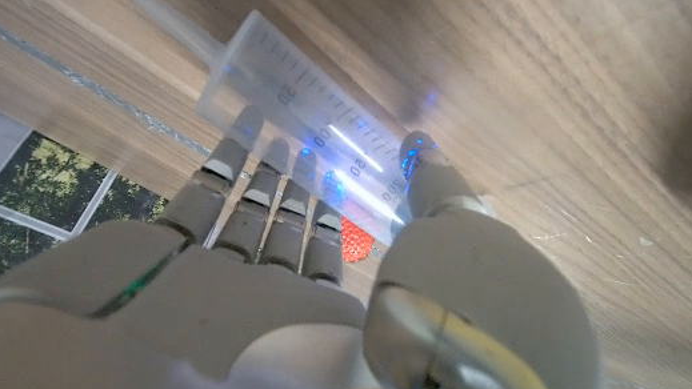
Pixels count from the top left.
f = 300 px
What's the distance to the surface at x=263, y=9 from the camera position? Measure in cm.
12.7 centimeters.
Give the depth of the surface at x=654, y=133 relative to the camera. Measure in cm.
12.6 centimeters.
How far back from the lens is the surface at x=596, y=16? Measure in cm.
9.8 centimeters.
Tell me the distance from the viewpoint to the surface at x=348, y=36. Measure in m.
0.126 meters.
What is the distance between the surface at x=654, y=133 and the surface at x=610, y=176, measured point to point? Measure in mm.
29 millimeters.
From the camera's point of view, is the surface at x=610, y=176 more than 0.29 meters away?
No.
